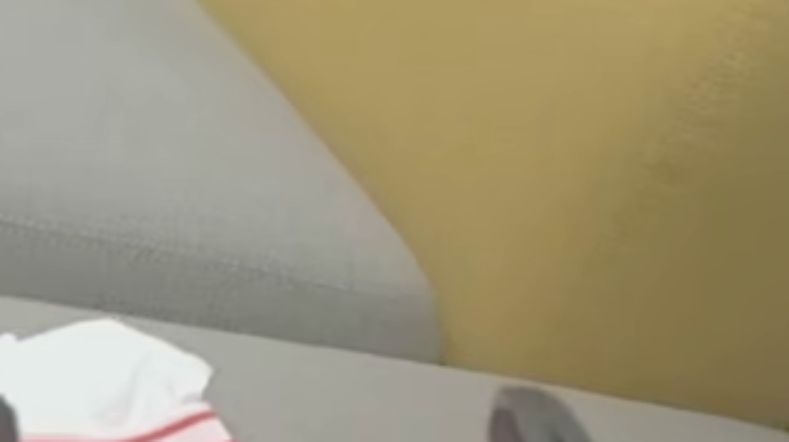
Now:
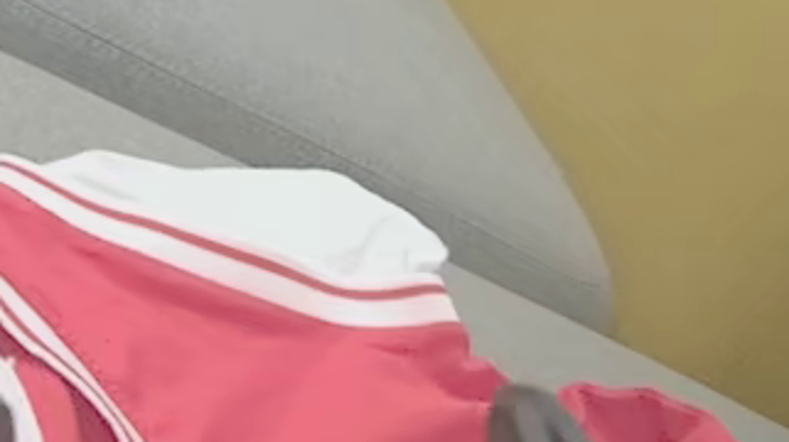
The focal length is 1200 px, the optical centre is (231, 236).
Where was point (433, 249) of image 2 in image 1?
[196, 375]
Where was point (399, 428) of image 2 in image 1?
out of view
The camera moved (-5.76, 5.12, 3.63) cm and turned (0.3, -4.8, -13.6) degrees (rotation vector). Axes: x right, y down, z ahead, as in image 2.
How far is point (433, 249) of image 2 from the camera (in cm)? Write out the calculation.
Same point in image 1: (196, 375)
Lens distortion: small
Corrected for the turn = (196, 375) rotated by (-0.3, 4.8, 13.6) degrees = (263, 381)
Shift in x = 263 − 433 = -170 px
Pixels from centre = 263 − 231 = 32 px
Depth = (focal length × move right − pixels from centre × move ahead) ÷ shift = (1200 × (-5.76) − 32 × 3.63) ÷ (-170) = (-6912 − 116.16) ÷ (-170) = -7028.16 ÷ (-170) = 41.3 cm
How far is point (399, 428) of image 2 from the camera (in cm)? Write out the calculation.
Same point in image 1: out of view, so can't triangulate
Depth ≈ 34.9 cm
